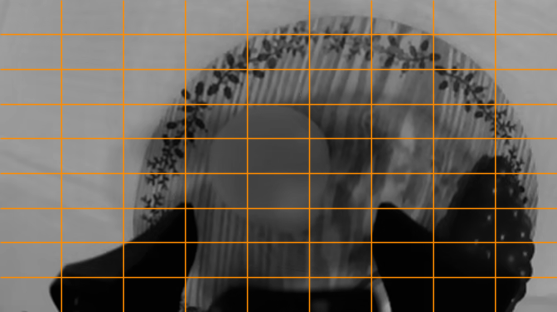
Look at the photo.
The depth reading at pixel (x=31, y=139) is 23 centimeters.
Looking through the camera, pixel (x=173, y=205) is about 22 centimeters away.
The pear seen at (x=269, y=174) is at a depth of 16 centimeters.
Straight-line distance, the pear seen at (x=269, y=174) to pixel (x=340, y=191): 8 centimeters.
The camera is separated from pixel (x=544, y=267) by 22 centimeters.
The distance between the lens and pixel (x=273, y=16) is 21 centimeters.
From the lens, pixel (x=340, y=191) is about 22 centimeters away.
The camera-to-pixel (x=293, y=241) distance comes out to 23 centimeters.
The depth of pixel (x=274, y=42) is 21 centimeters.
